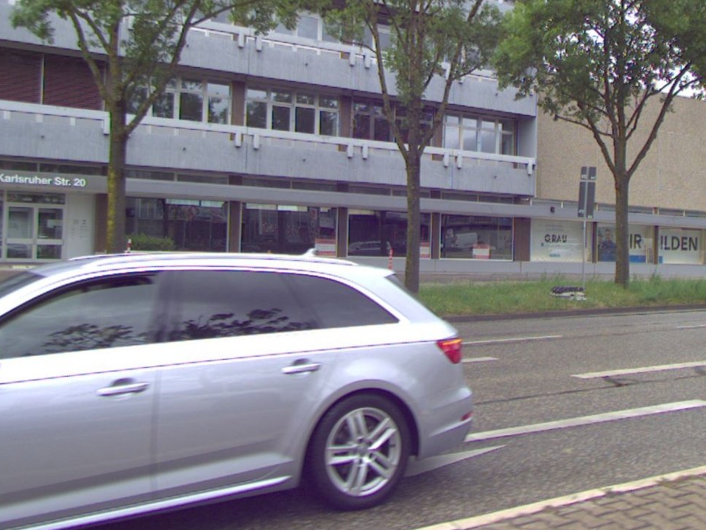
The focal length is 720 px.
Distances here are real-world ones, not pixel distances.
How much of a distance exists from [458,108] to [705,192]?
18.7m

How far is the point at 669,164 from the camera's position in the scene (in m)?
42.1

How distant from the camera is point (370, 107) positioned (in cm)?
3324

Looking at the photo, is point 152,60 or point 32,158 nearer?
point 152,60

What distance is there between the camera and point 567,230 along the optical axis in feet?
131

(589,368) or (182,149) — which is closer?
(589,368)

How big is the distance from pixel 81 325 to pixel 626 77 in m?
17.8

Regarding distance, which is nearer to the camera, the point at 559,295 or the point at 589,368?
the point at 589,368

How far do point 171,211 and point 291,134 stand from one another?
60.5 ft

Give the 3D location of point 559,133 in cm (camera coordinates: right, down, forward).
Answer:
(1117, -677, 3830)

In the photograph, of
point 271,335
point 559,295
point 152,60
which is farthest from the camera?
point 559,295

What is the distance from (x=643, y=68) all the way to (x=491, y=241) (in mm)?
20038

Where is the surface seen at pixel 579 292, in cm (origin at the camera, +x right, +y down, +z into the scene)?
(588, 67, 1862)

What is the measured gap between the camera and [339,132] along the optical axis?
32.2 meters

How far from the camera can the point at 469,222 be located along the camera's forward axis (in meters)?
40.4

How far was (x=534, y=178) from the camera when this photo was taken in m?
35.9

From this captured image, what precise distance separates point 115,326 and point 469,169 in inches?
1233

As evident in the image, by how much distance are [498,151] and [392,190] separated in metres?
5.69

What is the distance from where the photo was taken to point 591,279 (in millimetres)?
20993

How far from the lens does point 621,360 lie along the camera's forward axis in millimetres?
9287

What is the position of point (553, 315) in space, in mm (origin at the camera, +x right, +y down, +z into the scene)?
(4315, 1042, 15475)

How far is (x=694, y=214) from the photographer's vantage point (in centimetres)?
4062

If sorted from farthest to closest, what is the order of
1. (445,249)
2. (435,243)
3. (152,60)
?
(445,249) → (435,243) → (152,60)
